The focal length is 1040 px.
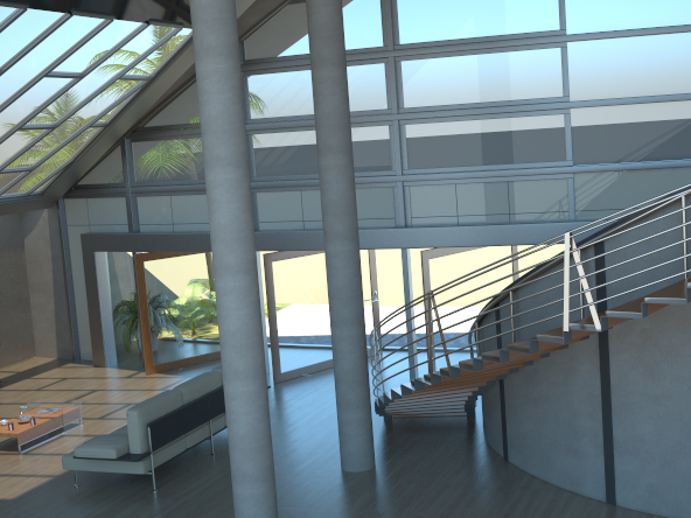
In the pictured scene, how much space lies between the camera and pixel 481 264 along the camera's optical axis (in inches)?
606

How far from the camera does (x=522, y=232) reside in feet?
46.2

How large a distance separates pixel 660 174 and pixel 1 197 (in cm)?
1008

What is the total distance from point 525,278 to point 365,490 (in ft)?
9.06

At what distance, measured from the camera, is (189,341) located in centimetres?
1745

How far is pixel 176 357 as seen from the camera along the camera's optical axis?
56.8 ft

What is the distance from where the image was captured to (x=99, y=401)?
15.5 metres

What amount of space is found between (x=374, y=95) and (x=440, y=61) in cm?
111

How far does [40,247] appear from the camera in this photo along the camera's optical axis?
18800 millimetres

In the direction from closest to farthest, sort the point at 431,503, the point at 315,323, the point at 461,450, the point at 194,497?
the point at 431,503 < the point at 194,497 < the point at 461,450 < the point at 315,323

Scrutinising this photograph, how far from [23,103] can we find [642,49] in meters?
8.13

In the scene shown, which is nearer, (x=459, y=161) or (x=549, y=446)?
(x=549, y=446)

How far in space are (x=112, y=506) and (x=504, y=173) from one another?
6.84 m

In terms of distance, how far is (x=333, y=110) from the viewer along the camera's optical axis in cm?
1088

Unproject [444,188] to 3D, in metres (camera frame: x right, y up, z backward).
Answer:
(1.41, 1.01, -14.70)

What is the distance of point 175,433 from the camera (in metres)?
11.7

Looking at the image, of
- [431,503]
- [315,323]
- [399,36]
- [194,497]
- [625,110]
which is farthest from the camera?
[315,323]

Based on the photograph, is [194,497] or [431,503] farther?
[194,497]

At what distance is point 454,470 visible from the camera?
11.1m

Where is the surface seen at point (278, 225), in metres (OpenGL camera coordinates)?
(-1.02, 0.51, -15.91)

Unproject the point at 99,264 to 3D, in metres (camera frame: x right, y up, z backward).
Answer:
(-4.11, -0.08, -17.70)

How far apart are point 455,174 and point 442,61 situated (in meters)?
1.60
